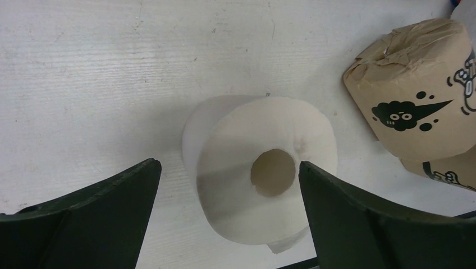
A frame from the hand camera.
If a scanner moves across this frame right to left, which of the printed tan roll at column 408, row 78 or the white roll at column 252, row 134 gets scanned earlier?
The printed tan roll
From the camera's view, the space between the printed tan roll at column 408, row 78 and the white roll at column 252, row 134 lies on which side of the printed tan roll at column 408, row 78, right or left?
Left
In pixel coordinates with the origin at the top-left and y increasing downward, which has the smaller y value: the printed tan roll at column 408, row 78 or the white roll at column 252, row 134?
The printed tan roll
